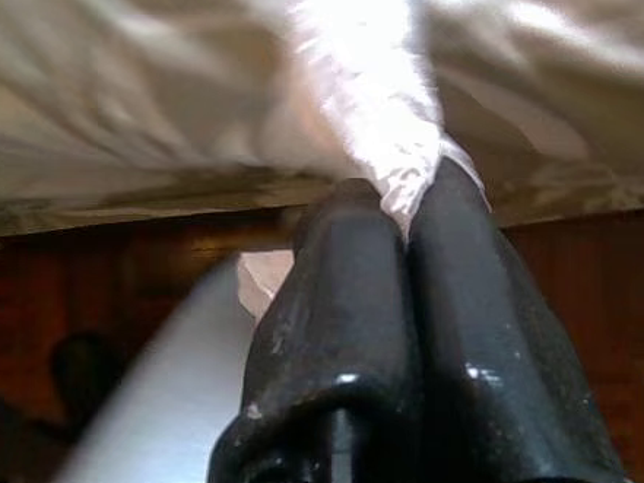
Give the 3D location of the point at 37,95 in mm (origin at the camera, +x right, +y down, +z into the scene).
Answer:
(-94, -48, 202)

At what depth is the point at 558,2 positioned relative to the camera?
0.567ft

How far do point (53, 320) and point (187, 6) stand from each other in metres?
0.574

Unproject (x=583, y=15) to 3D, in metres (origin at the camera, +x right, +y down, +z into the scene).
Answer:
(0.081, -0.070, 0.176)

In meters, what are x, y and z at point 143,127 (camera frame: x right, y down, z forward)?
(-0.064, -0.041, 0.217)

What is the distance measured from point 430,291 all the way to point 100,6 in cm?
15.5

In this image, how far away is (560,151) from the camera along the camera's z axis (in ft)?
0.797

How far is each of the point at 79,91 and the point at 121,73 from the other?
0.057 feet

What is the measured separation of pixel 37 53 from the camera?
7.41 inches

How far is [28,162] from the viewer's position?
25.5 cm

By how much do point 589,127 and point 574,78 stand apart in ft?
0.113

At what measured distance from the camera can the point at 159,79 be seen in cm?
19.4

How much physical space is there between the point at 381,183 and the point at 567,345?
3.0 centimetres

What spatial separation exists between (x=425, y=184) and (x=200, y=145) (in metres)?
0.165

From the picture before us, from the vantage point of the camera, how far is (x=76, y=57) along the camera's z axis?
0.619 ft

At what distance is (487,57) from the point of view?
18.6cm

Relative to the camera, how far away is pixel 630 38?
183mm

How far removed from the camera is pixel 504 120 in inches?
8.59
